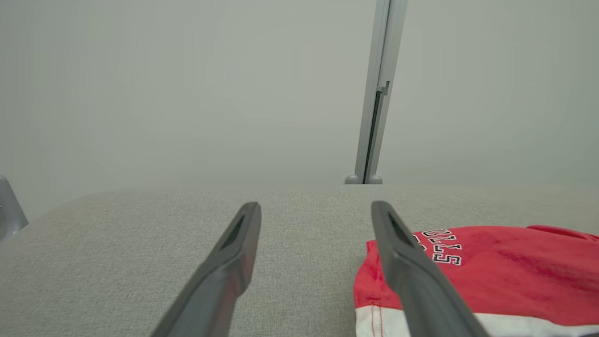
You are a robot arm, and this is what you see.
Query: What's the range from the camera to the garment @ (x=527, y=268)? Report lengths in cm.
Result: 21.1 cm
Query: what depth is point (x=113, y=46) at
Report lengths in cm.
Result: 67.6 cm
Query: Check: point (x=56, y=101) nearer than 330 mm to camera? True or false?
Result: False
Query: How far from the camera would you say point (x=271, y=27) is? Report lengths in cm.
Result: 67.0 cm
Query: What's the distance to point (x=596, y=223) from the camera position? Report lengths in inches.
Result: 14.0 in
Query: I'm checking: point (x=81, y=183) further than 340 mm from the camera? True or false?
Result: True
